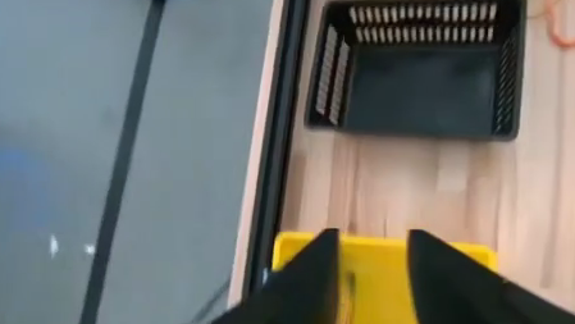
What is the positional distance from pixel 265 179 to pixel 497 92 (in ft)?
0.680

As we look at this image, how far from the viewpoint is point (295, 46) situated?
0.399 meters

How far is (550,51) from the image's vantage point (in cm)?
31.6

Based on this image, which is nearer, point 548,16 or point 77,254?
point 548,16

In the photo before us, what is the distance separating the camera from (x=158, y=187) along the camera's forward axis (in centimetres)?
150.1

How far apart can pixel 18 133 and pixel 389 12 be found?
1937mm

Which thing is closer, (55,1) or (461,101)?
(461,101)

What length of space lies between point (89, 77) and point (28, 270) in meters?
0.775

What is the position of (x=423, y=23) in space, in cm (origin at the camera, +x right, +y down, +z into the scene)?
(11.2, -11.4, 33.5)

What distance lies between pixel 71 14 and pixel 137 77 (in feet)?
1.718

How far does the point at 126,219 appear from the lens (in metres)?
1.520

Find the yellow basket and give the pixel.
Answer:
(296, 250)

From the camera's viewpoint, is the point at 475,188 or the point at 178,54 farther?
the point at 178,54

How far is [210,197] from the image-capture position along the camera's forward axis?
140.3 cm

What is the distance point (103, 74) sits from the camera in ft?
5.742

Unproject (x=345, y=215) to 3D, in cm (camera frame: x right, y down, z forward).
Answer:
(5.0, 4.6, 35.1)

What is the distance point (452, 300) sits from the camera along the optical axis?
0.229ft

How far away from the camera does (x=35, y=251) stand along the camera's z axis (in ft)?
5.426
